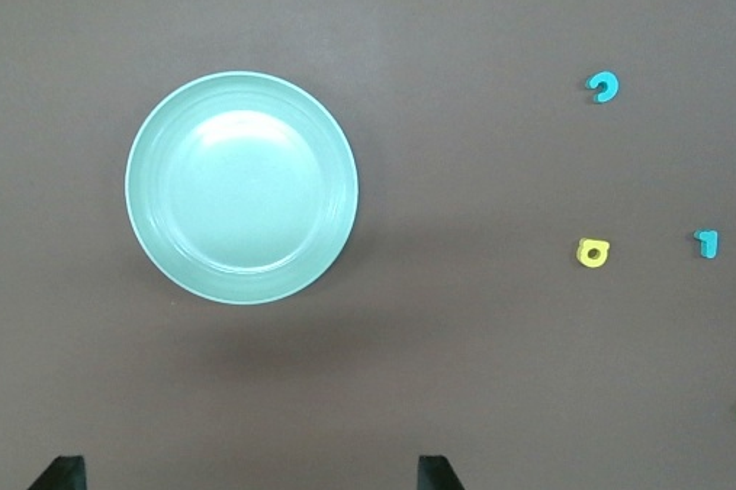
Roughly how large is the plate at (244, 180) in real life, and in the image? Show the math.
True span ≈ 19.8 cm
Edge pixels: (241, 71), (241, 303)
Span in pixels = 303 - 71 = 232 px
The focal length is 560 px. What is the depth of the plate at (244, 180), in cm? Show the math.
Depth = focal length · true span / span in pixels = 560 · 19.8 / 232 = 47.8 cm
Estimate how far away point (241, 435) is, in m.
0.550
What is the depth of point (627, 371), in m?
0.534
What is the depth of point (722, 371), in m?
0.533
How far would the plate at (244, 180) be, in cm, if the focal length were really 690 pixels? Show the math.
Depth = focal length · true span / span in pixels = 690 · 19.8 / 232 = 58.9 cm
